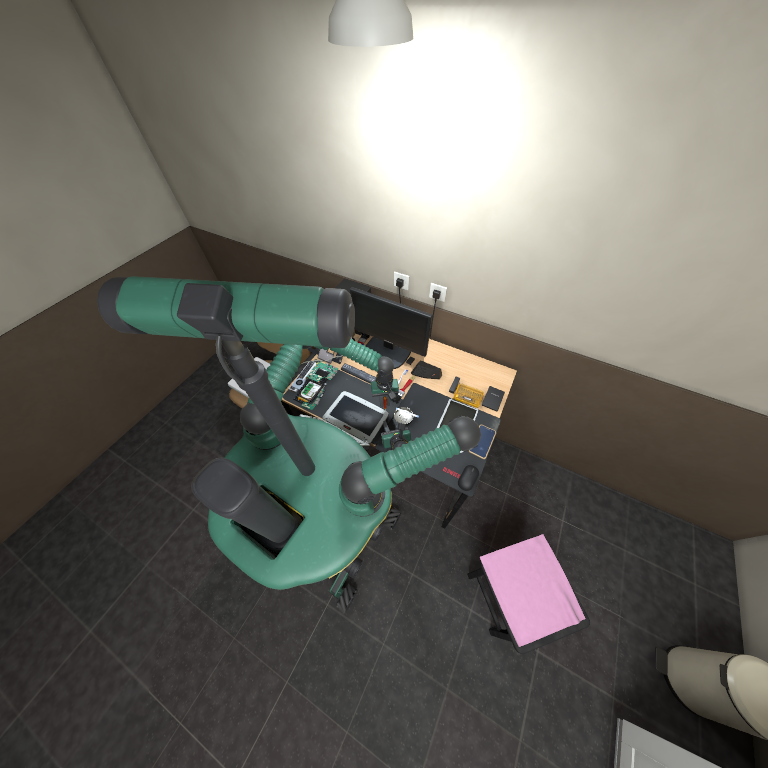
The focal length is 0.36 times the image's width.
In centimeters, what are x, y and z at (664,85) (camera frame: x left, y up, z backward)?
(-67.7, 72.1, -74.3)

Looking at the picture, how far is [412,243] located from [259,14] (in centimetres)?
89.0

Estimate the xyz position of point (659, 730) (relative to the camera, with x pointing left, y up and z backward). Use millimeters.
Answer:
(-1215, -1528, -1357)

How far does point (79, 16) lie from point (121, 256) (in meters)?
1.01

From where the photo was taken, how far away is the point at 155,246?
6.447 ft

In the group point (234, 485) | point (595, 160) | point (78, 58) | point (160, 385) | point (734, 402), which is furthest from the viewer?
point (160, 385)

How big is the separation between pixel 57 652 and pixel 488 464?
2.53 m

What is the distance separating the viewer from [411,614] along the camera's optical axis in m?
1.61

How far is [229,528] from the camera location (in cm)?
89.0

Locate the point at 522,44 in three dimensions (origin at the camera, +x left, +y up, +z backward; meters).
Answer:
(-0.362, 0.887, -0.804)

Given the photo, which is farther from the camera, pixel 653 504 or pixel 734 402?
pixel 653 504

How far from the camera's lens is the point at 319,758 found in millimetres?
1327

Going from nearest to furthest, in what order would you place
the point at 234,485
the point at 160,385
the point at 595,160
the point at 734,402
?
the point at 234,485
the point at 595,160
the point at 734,402
the point at 160,385

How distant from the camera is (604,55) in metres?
0.75

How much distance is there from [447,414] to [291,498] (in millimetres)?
791

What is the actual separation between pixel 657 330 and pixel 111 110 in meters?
2.72

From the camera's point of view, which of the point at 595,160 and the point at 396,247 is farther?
the point at 396,247

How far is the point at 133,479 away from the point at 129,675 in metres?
1.05

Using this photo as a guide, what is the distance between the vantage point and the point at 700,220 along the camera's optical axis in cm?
88.4

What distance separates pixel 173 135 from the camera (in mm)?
1598

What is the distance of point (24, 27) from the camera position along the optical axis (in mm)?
1250

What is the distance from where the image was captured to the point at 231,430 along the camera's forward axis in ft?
7.40

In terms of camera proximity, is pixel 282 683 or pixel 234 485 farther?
pixel 282 683
